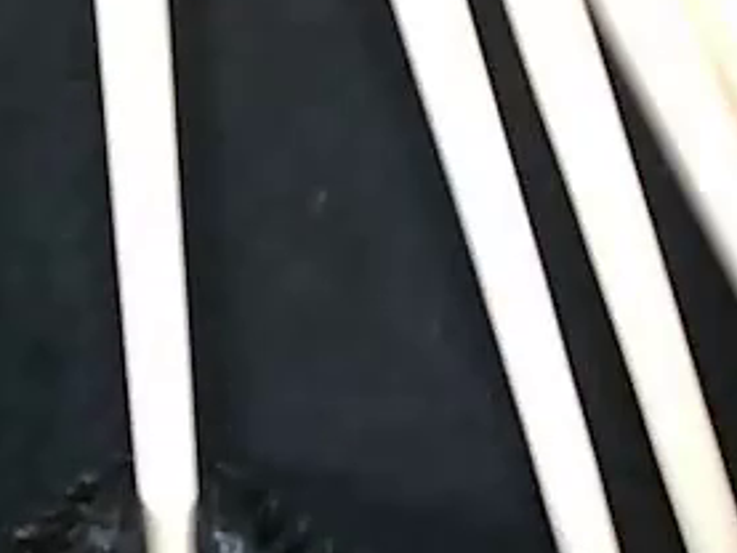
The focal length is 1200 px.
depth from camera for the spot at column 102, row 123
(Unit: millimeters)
It's about 107 millimeters away.
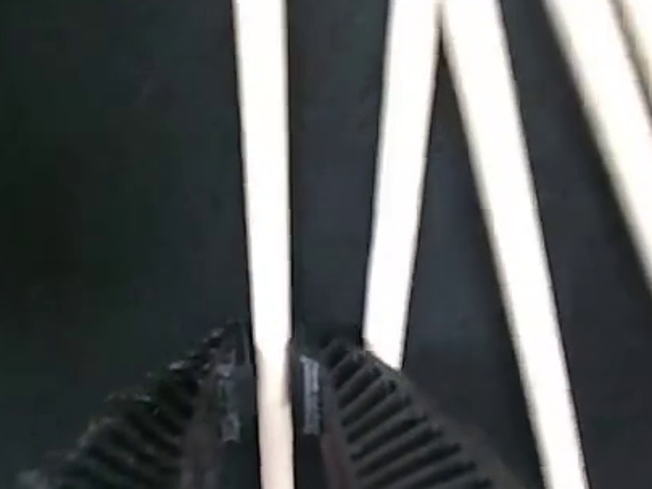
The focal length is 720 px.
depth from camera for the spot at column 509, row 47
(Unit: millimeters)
It's about 94 millimeters away.
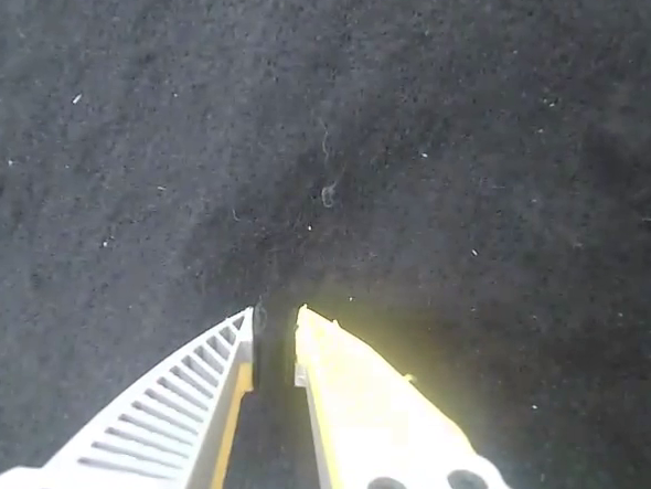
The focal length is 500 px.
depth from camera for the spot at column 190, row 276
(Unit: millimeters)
It's about 113 millimeters away.
